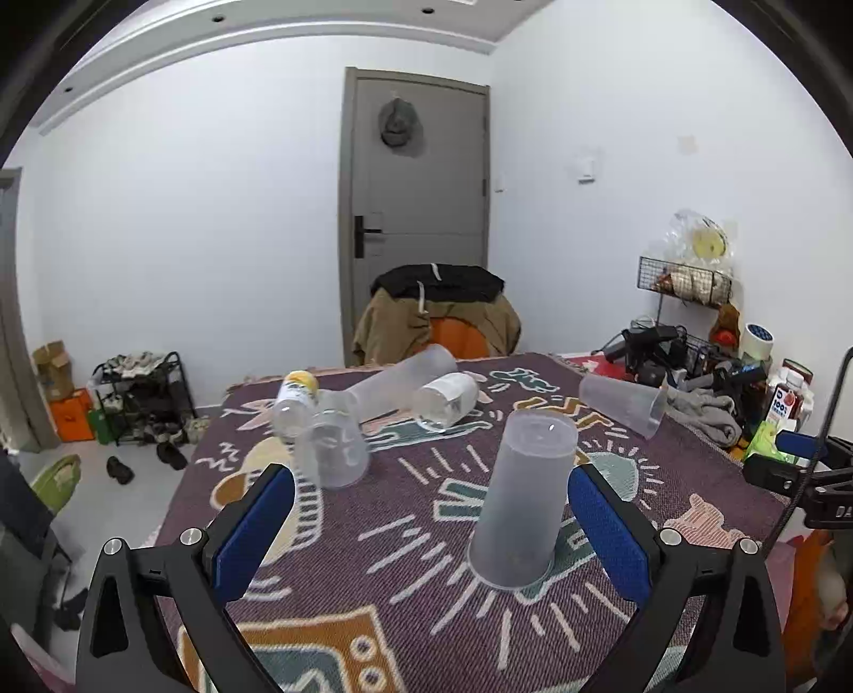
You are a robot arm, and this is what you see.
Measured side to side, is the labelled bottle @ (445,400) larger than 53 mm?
Yes.
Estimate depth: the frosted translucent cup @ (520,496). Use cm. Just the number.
20.8
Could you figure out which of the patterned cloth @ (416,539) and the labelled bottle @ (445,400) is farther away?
labelled bottle
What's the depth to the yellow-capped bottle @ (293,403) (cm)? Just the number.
43.1
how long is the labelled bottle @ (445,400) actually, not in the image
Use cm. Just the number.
10.3
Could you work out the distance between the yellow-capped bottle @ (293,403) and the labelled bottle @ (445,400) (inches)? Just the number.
8.4
